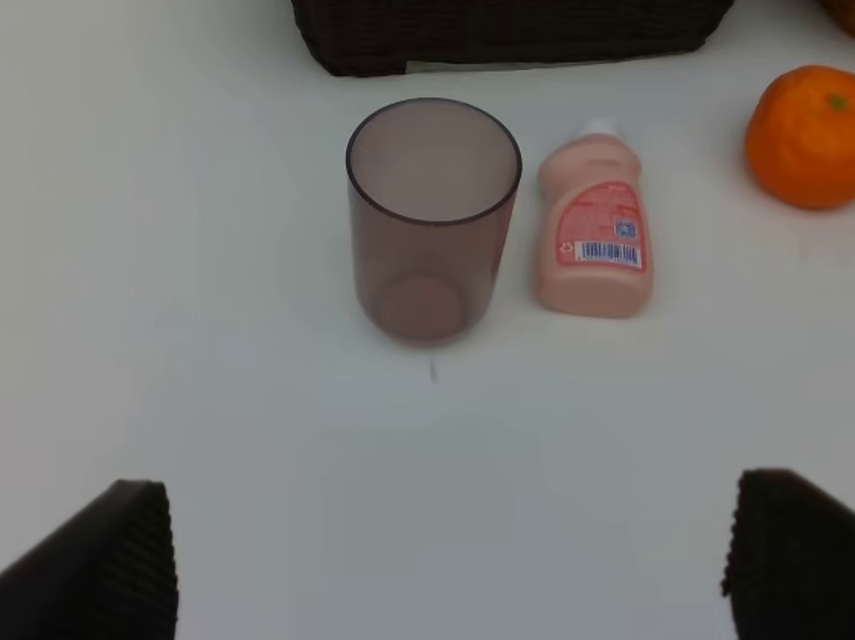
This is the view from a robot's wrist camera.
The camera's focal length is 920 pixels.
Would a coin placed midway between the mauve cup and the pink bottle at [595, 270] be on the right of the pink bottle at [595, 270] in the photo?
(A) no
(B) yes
(A) no
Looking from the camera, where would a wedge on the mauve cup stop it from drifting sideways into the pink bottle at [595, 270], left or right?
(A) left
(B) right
(B) right
